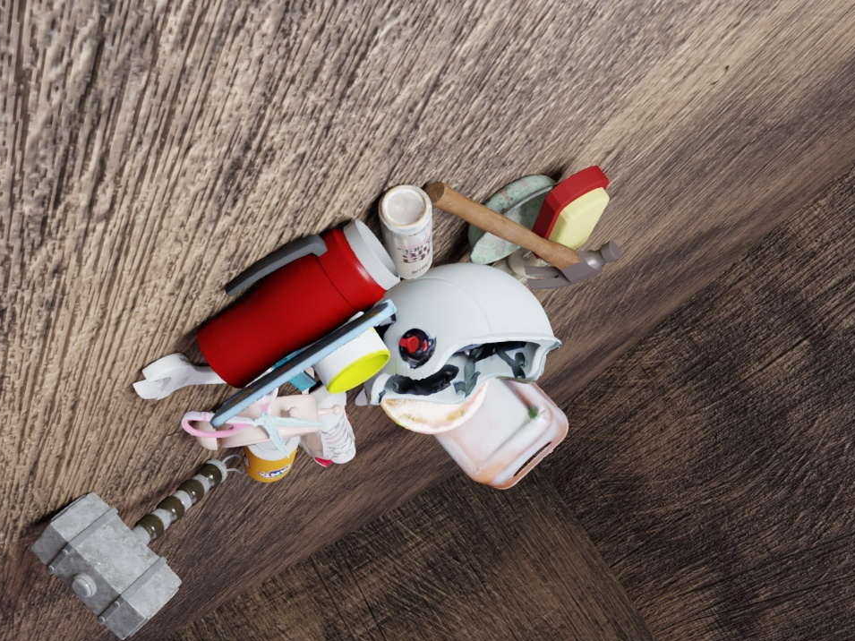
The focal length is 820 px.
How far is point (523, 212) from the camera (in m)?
1.026
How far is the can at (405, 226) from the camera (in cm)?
87.5
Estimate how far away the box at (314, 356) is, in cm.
83.3
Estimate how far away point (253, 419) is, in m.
0.975
